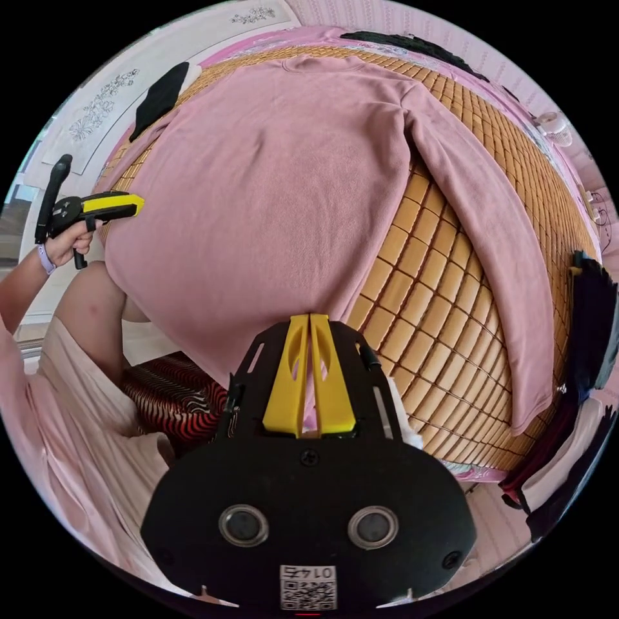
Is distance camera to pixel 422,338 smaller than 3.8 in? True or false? False
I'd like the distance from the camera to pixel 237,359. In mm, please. Around 210 mm
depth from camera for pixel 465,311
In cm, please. Around 16.9 cm
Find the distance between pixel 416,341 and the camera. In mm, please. Around 181 mm
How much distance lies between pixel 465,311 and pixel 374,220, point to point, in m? Around 0.153 m
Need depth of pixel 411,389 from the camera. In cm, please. Around 18.1 cm
